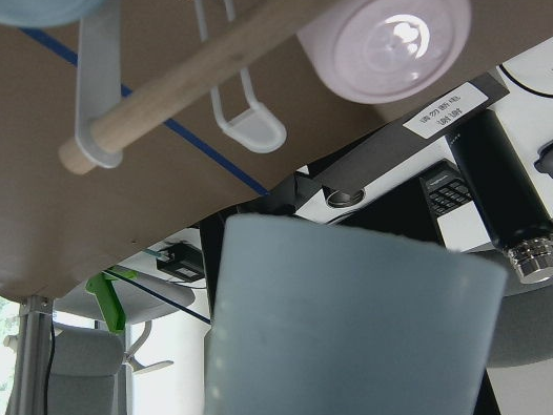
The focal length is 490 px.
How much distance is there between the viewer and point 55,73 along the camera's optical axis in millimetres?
353

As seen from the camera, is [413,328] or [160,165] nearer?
[413,328]

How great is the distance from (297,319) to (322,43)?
4.18 inches

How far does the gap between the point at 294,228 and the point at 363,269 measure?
0.058 feet

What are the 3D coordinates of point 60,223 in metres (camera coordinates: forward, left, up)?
(0.525, 0.235, -0.017)

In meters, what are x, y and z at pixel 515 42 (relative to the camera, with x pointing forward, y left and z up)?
(0.409, -0.201, 0.139)

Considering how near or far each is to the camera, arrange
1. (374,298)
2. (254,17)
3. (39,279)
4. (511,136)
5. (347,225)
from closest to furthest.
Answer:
1. (374,298)
2. (254,17)
3. (347,225)
4. (39,279)
5. (511,136)

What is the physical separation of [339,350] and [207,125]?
13.82 inches

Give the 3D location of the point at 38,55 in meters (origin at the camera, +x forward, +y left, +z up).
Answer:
(0.338, 0.168, 0.107)

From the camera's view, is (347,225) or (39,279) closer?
(347,225)

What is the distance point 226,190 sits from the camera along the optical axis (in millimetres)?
522

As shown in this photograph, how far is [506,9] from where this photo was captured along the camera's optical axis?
1.238 feet

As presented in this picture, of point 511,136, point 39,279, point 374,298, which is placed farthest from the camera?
point 511,136

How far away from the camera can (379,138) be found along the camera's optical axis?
1.805 feet

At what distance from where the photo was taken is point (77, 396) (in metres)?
1.810

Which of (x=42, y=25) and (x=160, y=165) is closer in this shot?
(x=42, y=25)

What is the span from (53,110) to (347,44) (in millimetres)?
297

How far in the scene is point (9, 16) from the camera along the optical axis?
13.8 centimetres

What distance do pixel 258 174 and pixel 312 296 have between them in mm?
405

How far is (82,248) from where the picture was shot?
579 millimetres

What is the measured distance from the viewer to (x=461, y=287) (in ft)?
0.360

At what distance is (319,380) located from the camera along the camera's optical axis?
0.343ft

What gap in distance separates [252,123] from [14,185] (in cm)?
35.1
